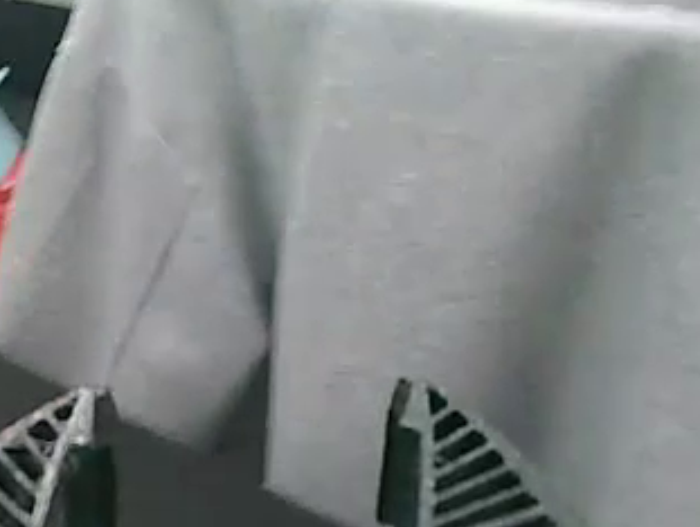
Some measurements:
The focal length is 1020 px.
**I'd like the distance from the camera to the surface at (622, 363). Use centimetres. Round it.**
Estimated at 63cm.

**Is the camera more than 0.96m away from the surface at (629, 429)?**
no

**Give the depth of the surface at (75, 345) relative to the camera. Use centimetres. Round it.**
Close to 82cm.

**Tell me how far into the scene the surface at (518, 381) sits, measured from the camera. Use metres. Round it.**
I'd estimate 0.66m.

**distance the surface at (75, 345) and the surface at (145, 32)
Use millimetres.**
It's about 267mm.

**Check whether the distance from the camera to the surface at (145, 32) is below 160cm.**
yes

